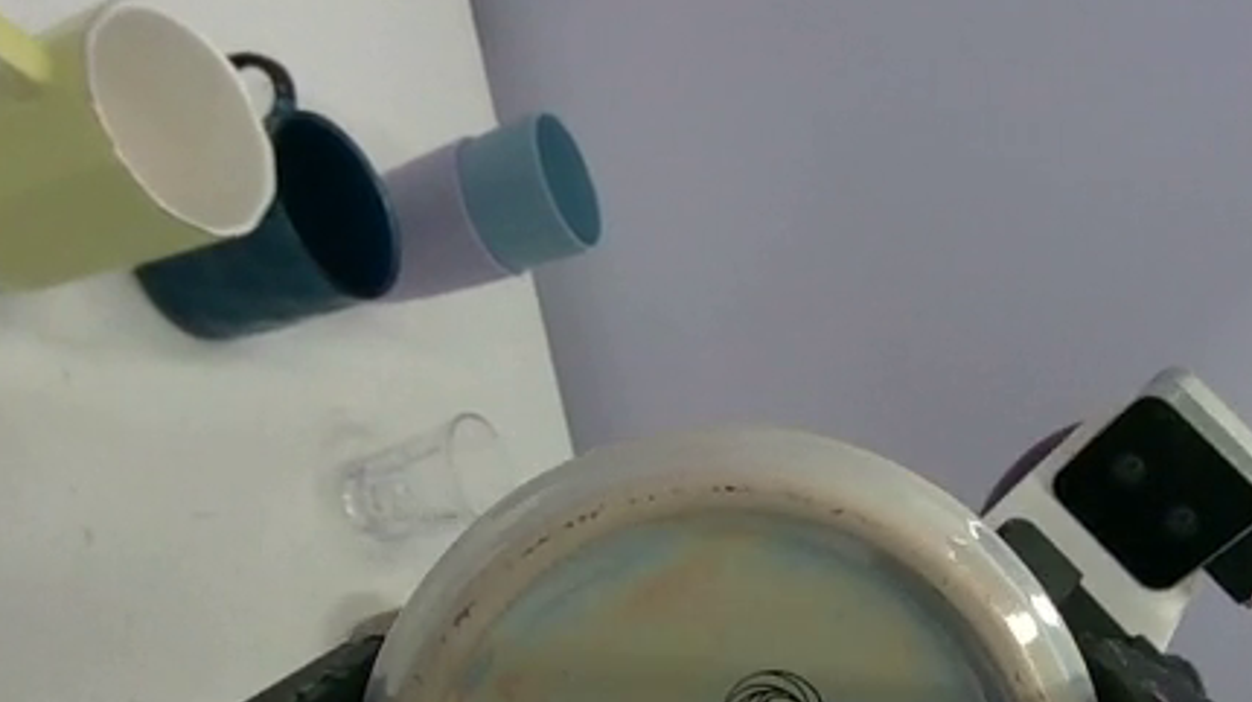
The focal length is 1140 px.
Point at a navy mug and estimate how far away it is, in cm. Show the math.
Location: (321, 278)
Edges: (239, 336), (334, 123)
Size in the image = √((334 - 239)² + (336 - 123)²) = 233 px
Actual size ≈ 10.8 cm
Depth = focal length · actual size / size in the image = 1140 · 10.8 / 233 = 52.8 cm
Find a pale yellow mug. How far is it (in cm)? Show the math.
Location: (109, 147)
Edges: (55, 29), (83, 275)
Size in the image = √((83 - 55)² + (275 - 29)²) = 248 px
Actual size ≈ 8.3 cm
Depth = focal length · actual size / size in the image = 1140 · 8.3 / 248 = 38.2 cm
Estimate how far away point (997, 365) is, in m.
0.862
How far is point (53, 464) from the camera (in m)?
0.436
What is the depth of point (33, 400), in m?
0.434
